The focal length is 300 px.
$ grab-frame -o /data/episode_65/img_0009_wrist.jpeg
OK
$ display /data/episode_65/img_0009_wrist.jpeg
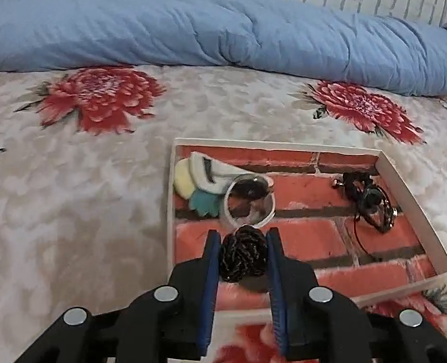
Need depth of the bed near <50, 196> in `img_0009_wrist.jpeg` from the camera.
Approximately 0.327 meters

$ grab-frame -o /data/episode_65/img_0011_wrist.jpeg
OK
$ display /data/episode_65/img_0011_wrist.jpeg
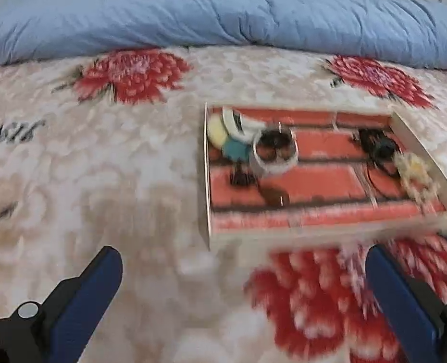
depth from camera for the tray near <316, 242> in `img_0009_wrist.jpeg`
Approximately 0.330 meters

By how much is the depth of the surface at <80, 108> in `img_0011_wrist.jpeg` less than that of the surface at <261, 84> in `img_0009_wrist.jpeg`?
0.156 meters

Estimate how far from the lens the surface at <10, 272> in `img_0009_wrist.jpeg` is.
Approximately 0.244 meters

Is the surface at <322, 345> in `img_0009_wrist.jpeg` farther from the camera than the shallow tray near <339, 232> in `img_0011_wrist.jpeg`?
No

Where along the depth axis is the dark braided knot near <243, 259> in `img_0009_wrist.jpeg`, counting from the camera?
Approximately 0.118 meters

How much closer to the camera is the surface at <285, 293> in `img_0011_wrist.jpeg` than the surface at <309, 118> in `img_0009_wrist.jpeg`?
0.283 meters

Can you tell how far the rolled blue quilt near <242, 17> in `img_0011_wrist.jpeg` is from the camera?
Approximately 0.644 meters

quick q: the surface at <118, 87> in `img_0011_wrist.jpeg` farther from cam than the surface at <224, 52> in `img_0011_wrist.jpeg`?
No

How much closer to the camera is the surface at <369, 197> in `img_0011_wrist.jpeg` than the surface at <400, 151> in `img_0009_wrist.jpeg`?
0.132 meters

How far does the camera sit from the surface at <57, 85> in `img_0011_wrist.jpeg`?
Approximately 0.544 meters

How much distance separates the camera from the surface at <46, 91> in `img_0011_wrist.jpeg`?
Approximately 0.527 meters

